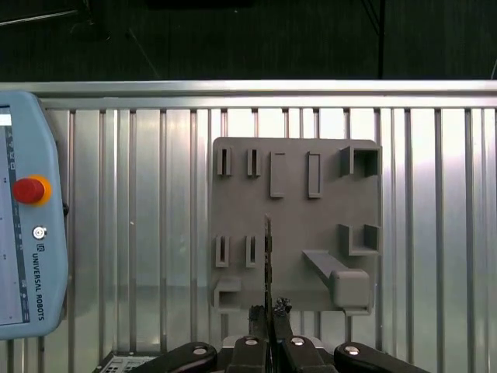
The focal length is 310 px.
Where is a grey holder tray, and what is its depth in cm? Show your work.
Position in the image: (316, 186)
Edge pixels: (294, 308), (297, 139)
Apparent size = √((297 - 294)² + (308 - 139)²) = 169 px
Actual size ≈ 21.5 cm
Distance from the camera = focal length × actual size / apparent size = 310 × 21.5 / 169 = 39.4 cm
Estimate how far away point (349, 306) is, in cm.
24.9
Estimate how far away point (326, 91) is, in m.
0.399
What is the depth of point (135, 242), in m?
0.396
